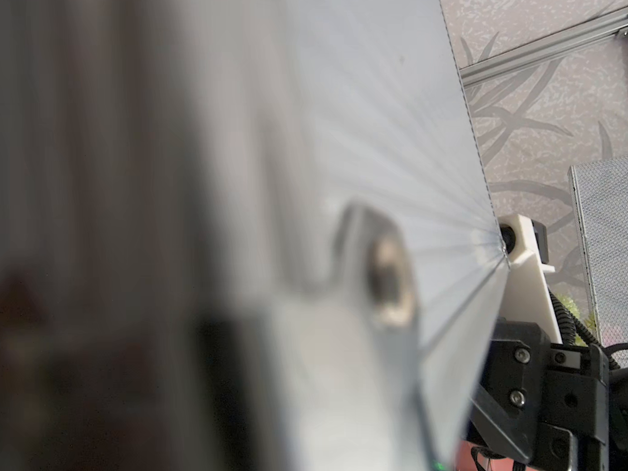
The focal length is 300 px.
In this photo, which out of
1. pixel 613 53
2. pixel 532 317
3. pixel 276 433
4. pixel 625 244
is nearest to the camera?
pixel 276 433

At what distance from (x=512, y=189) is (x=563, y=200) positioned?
0.100 meters

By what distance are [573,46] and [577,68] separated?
0.141 ft

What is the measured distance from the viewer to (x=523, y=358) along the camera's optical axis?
150mm

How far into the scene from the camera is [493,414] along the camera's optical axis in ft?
0.442

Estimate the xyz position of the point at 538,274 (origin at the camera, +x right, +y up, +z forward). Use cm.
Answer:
(14.8, -2.4, 18.2)

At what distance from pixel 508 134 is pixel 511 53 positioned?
16.0 centimetres

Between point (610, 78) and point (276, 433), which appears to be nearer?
point (276, 433)

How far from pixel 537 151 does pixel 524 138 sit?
4.0cm

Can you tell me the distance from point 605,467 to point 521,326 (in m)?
0.069

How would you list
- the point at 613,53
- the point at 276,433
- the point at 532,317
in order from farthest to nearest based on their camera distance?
the point at 613,53, the point at 532,317, the point at 276,433

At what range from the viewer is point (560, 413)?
0.140 meters

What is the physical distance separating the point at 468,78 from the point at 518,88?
11.1 cm

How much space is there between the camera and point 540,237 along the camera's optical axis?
0.645 feet

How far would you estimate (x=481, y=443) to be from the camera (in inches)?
6.15

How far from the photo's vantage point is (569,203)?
570 mm

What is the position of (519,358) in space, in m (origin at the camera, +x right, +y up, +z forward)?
(0.112, -0.063, 0.151)

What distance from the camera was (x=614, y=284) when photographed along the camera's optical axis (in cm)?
49.7

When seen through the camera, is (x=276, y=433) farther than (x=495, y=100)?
No

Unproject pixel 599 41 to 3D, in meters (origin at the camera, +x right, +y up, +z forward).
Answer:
(0.575, 0.367, 0.547)

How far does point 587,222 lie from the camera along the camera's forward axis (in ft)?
1.527

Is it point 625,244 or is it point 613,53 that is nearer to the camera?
point 625,244

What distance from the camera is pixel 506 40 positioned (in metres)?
0.597
